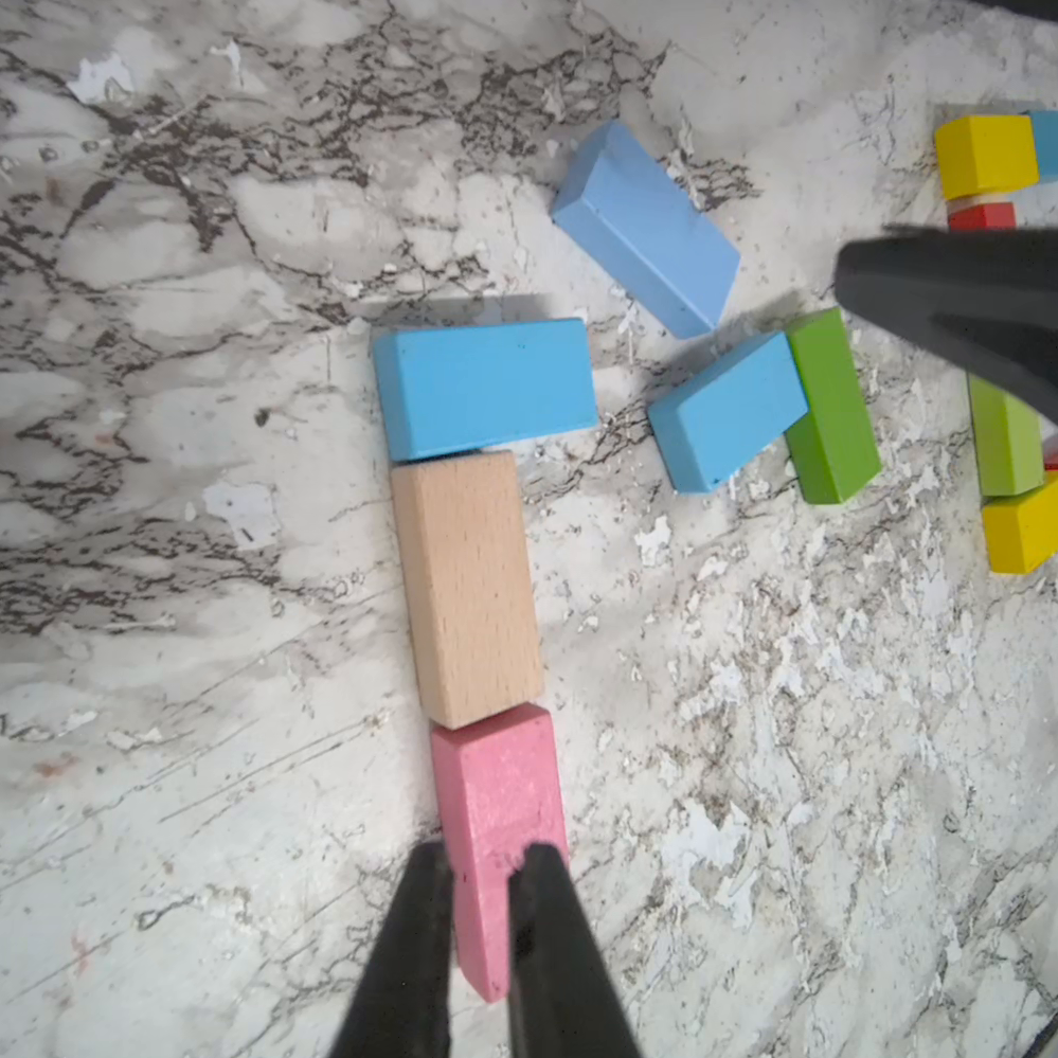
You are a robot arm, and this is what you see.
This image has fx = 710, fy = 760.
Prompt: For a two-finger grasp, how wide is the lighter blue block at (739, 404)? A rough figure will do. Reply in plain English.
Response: For the lighter blue block at (739, 404), the width is 3 cm.

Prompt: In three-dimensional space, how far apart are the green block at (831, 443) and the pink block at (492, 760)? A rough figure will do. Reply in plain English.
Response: Measured in 3D, the distance from the green block at (831, 443) to the pink block at (492, 760) is 16 cm.

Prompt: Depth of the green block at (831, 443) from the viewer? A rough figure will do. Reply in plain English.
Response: The image puts the green block at (831, 443) at a depth of 25 cm.

